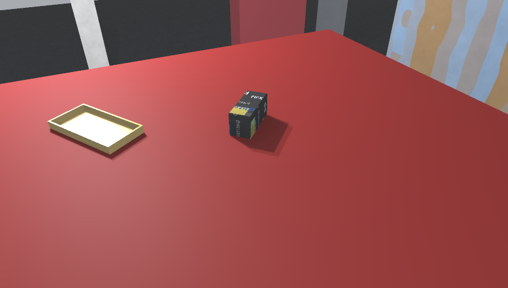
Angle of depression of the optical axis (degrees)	35°
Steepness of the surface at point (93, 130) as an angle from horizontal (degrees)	0°
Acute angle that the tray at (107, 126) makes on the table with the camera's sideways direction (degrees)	31°
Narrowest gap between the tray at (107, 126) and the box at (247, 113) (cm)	10.5 cm
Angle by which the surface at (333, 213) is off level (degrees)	0°
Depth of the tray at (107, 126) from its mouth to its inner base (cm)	0.8 cm
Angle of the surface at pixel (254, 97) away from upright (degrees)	90°
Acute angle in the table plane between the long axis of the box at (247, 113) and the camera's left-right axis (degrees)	70°
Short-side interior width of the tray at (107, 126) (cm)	4.9 cm
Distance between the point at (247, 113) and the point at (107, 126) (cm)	17.7 cm
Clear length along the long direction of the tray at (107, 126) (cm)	10.3 cm
